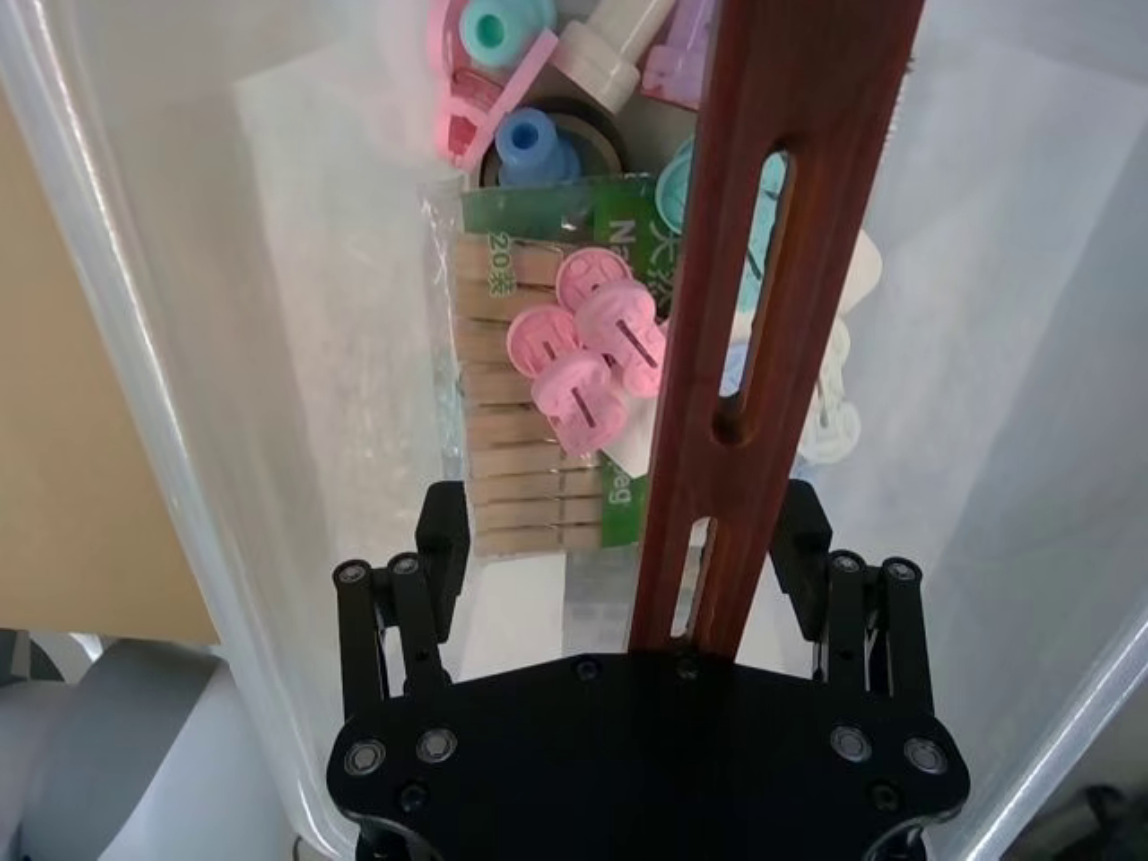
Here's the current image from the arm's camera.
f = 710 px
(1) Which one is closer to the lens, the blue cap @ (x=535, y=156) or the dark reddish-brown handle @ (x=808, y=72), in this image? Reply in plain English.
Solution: It looks like the dark reddish-brown handle is nearer.
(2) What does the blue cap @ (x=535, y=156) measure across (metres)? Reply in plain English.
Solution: I'd say 0.02 meters.
